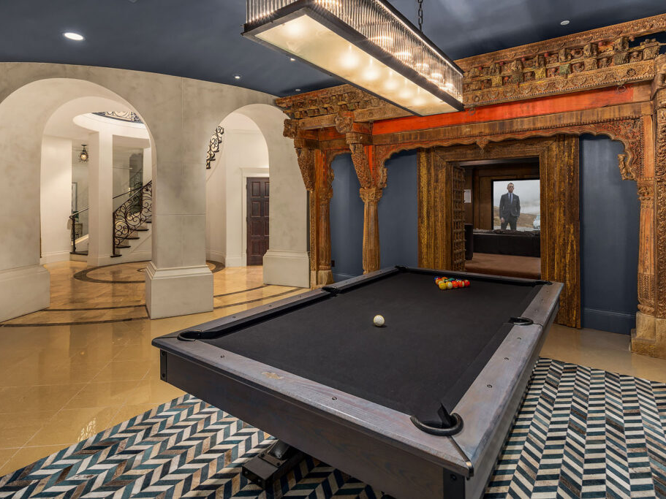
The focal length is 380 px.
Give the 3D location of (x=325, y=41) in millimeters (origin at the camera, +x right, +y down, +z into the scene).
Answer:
(-38, -1030, 1888)

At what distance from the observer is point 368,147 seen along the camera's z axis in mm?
5549

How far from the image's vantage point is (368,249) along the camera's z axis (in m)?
5.57

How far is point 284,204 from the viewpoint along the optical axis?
22.5ft

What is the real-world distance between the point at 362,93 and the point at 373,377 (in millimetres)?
4378

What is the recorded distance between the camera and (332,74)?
2.22 meters

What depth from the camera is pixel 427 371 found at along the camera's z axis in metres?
1.49

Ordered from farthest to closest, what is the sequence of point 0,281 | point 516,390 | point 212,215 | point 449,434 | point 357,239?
point 212,215 > point 357,239 > point 0,281 > point 516,390 > point 449,434

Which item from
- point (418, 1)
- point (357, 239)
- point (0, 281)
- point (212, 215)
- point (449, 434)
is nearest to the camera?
point (449, 434)

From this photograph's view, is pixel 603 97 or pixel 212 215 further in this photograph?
pixel 212 215

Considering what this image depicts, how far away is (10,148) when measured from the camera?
480 cm

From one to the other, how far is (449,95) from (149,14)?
8.81ft

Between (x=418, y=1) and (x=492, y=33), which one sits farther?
(x=492, y=33)

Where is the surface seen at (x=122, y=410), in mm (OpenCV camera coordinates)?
(-1471, 1123, 2637)

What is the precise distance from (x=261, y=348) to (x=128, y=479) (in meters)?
1.05

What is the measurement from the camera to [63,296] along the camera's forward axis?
5990 mm

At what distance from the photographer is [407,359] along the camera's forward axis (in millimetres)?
1613

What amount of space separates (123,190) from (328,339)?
559 inches

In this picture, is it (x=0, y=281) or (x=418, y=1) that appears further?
(x=0, y=281)

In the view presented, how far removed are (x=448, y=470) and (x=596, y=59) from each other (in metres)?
4.30

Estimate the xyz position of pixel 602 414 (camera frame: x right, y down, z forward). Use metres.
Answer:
(1.82, 1.12, 2.62)

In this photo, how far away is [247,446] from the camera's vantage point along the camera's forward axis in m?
2.25

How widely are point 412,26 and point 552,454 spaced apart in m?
2.57
